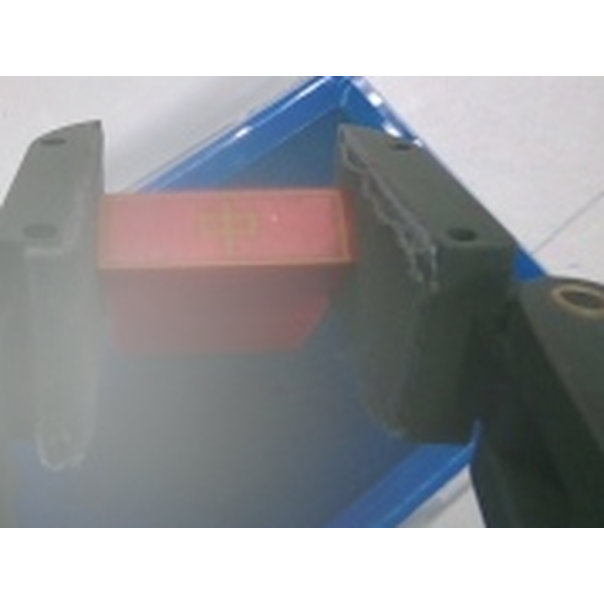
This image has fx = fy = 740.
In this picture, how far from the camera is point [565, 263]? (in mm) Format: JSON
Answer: {"answer_mm": 182}
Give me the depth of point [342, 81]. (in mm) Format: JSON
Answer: {"answer_mm": 165}
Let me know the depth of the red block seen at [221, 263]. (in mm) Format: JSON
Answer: {"answer_mm": 102}
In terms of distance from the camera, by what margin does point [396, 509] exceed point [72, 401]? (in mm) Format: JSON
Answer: {"answer_mm": 54}
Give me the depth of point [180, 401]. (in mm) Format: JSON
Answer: {"answer_mm": 139}
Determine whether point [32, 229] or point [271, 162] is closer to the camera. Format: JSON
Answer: {"answer": "point [32, 229]"}
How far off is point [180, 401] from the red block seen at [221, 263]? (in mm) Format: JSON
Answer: {"answer_mm": 47}
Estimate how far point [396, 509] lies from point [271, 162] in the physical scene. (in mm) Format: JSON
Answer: {"answer_mm": 74}
